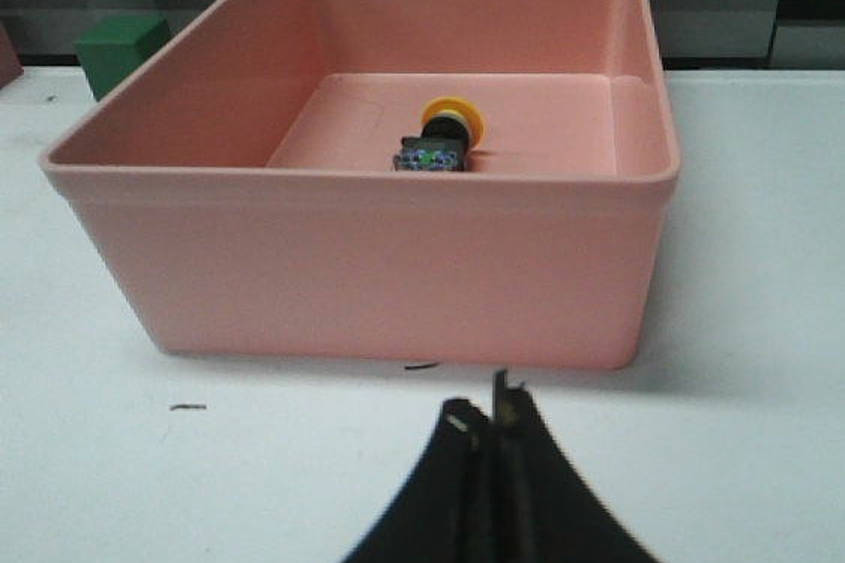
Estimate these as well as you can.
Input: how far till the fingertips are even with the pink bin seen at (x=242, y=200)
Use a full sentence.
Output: Ignoring sideways offset, the pink bin seen at (x=242, y=200) is ahead of the fingertips along the gripper's axis by 16.5 centimeters.
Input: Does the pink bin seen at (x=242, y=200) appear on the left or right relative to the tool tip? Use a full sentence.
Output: The pink bin seen at (x=242, y=200) lies to the gripper's left.
